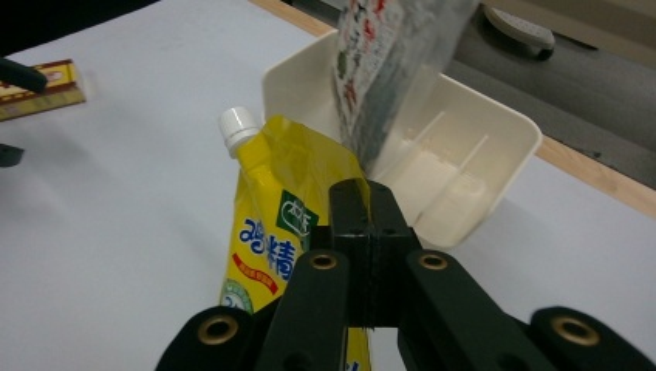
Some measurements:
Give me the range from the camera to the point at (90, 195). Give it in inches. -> 12.9 inches
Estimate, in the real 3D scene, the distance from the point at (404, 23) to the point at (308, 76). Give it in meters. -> 0.178 meters
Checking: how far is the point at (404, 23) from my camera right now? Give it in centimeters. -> 20.2 centimeters
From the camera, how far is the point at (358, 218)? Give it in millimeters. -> 89 millimeters
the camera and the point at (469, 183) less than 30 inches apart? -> Yep
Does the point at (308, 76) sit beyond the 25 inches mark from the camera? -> Nope
